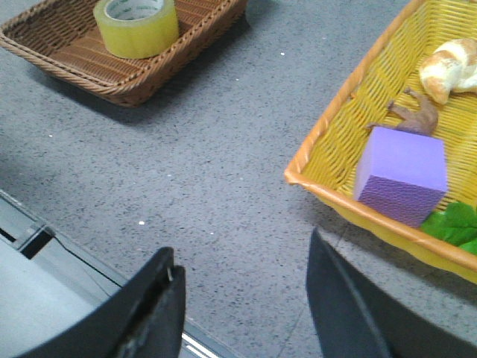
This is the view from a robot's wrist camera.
- If this image were displayed mirrored, would the part of the yellow basket at x=322, y=167 show up on the left or right half?
- Left
- Which half of a mirrored copy of this photo contains the part of the yellow basket at x=322, y=167, right or left?
- Left
- After turning this image 90 degrees to the left, is the tape in the bottom or top half?
- Bottom
- To get the tape out of the picture by the shortest sideways route, do I slide it right or left?
- Left
